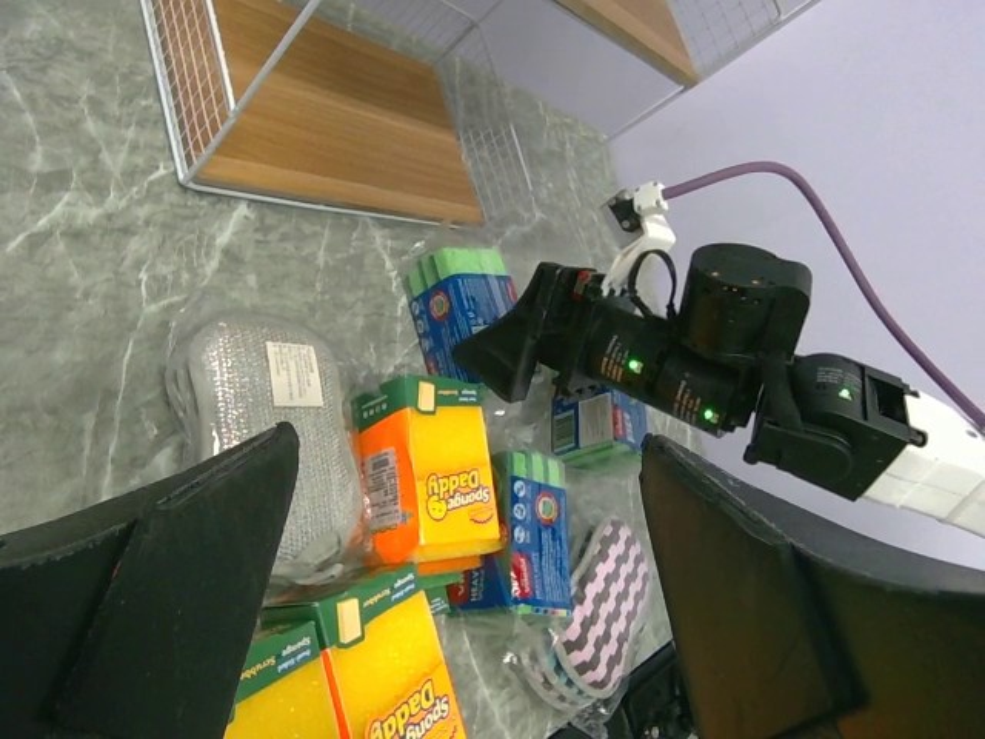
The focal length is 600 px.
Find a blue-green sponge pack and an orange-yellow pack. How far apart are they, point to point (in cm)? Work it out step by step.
Blue-green sponge pack: pixel (525, 578), depth ~ 41.5 cm
Orange-yellow pack: pixel (422, 427), depth ~ 40.5 cm
Offset in the image plane ~ 12.6 cm
Depth offset = 41.5 - 40.5 = 1.0 cm
Distance = sqrt(offset in the image plane**2 + depth offset**2) = sqrt(12.6**2 + 1.0**2) = 12.6 cm
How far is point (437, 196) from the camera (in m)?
0.58
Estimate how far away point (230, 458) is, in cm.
11.9
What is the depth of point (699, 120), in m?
0.88
